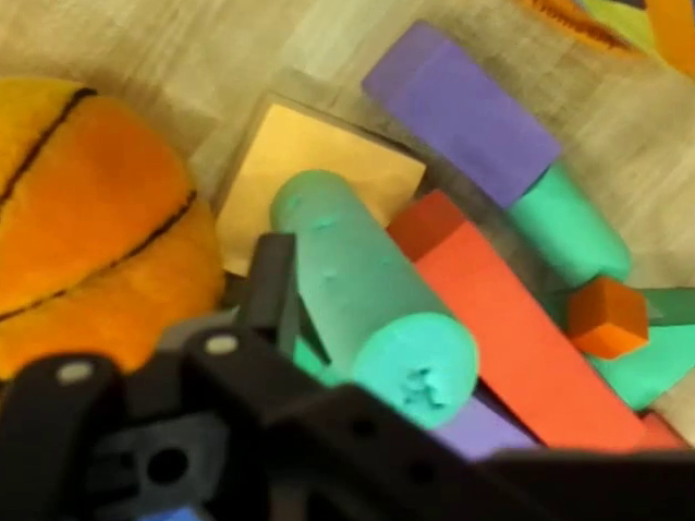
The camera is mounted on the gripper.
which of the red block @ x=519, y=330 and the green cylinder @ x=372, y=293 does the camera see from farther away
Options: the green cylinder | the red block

the red block

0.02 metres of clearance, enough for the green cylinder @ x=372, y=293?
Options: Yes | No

No

